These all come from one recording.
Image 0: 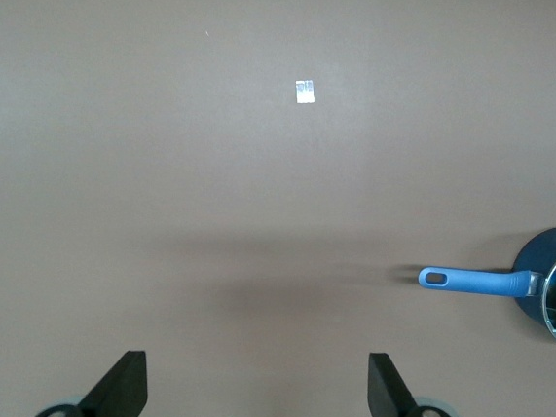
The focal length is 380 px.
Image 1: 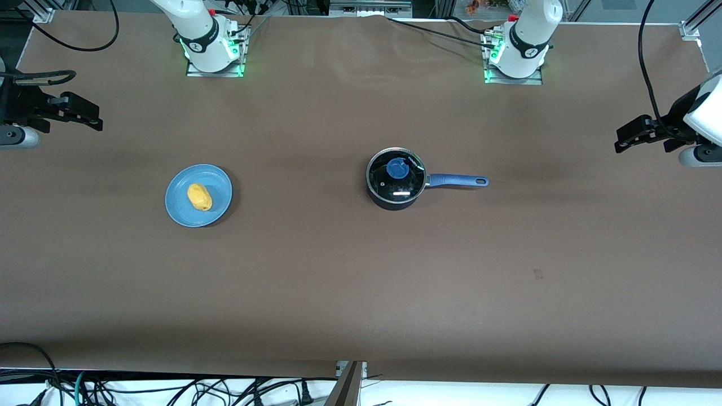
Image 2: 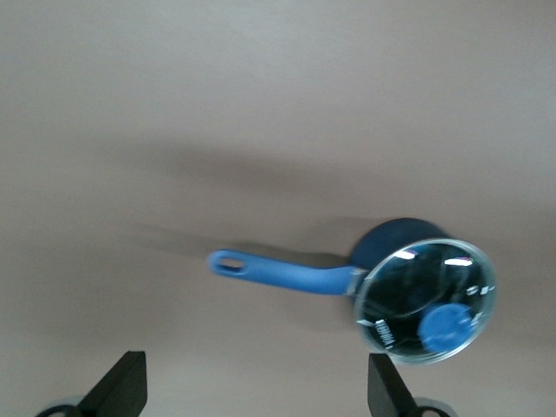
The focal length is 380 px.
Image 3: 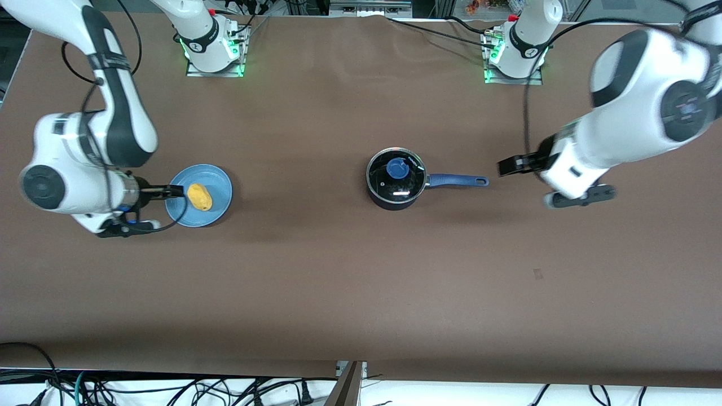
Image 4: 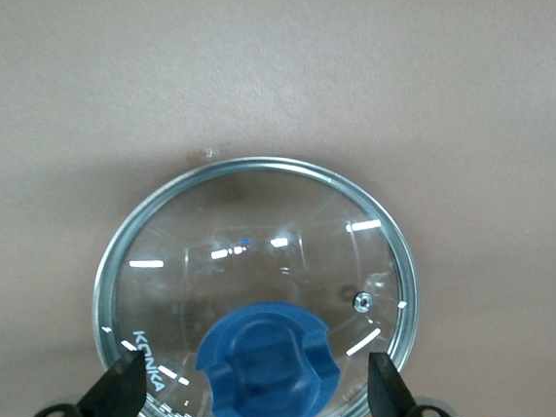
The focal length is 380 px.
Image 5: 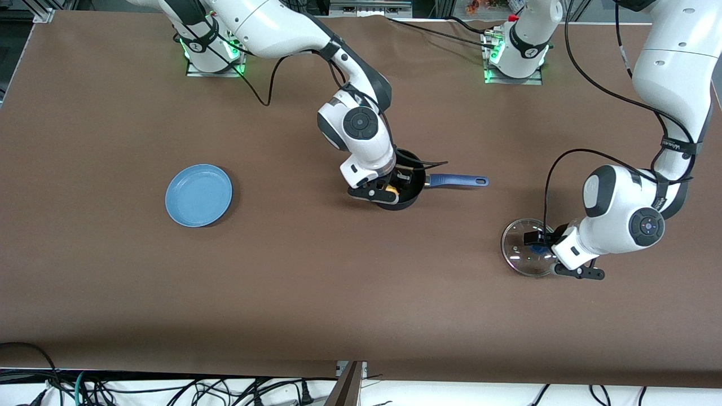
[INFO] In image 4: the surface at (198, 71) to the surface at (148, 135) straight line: 0.04 meters
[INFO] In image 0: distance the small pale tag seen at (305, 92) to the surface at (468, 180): 0.27 meters
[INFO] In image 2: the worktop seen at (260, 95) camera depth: 0.43 meters
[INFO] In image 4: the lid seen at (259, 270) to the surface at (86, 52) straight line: 0.13 meters
